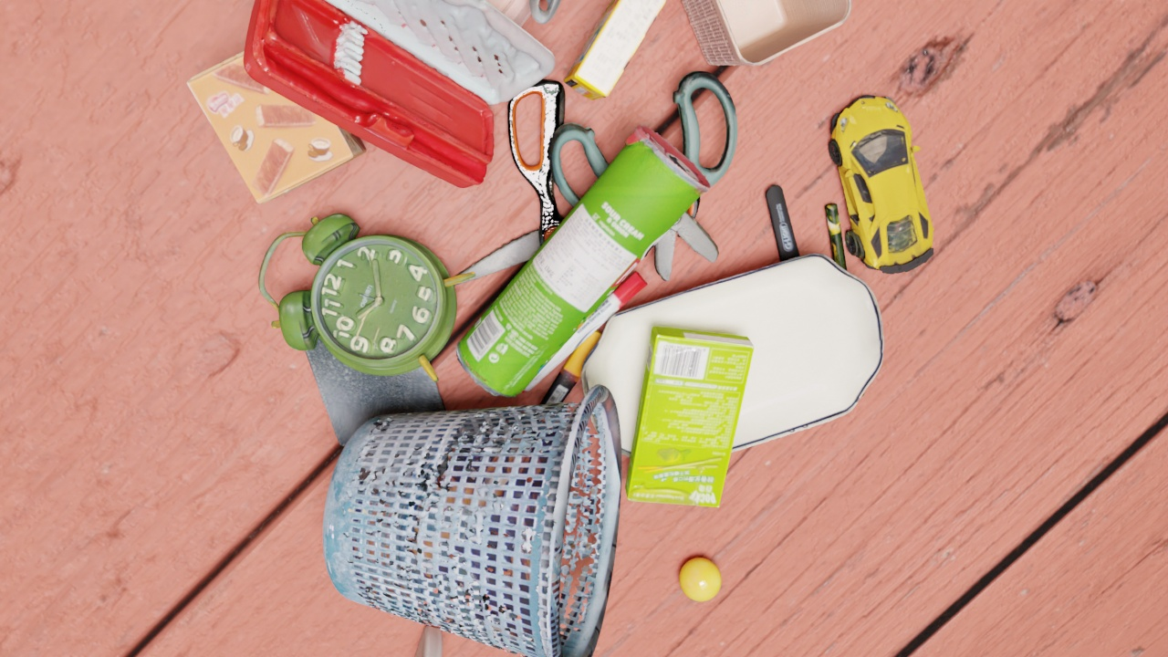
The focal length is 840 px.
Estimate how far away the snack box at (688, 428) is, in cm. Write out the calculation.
Edge pixels: (704, 332), (675, 504)
Actual size across the view ≈ 15.1 cm
Apparent size = sqrt((704 - 675)^2 + (504 - 332)^2) = 174 px
Distance from the camera = focal length * actual size / apparent size = 840 * 15.1 / 174 = 72.9 cm
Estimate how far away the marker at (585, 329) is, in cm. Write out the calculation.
Edge pixels: (524, 388), (643, 278)
Actual size across the view ≈ 13.9 cm
Apparent size = sqrt((643 - 524)^2 + (388 - 278)^2) = 162 px
Distance from the camera = focal length * actual size / apparent size = 840 * 13.9 / 162 = 72.1 cm
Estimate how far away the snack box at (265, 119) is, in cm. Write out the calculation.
Edge pixels: (238, 53), (313, 179)
Actual size across the view ≈ 10.8 cm
Apparent size = sqrt((313 - 238)^2 + (179 - 53)^2) = 147 px
Distance from the camera = focal length * actual size / apparent size = 840 * 10.8 / 147 = 61.7 cm
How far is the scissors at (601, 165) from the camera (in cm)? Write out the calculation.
Edge pixels: (708, 72), (708, 261)
Actual size across the view ≈ 15.3 cm
Apparent size = 261 - 72 = 189 px
Distance from the camera = focal length * actual size / apparent size = 840 * 15.3 / 189 = 68.0 cm
